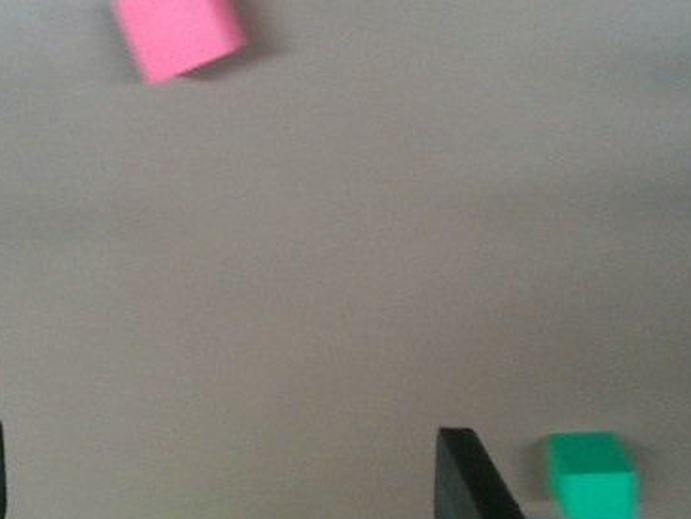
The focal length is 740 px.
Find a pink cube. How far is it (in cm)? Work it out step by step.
Pixel: (178, 21)
Edge pixels: (127, 43), (228, 1)
Size in pixels = √((228 - 127)² + (43 - 1)²) = 109 px
True size ≈ 7.1 cm
Distance from the camera = focal length × true size / size in pixels = 740 × 7.1 / 109 = 48.2 cm
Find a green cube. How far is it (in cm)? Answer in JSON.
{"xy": [591, 476], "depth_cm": 53.3}
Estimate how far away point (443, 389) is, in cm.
58.2
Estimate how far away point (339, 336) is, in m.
0.581
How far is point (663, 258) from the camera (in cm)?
53.0
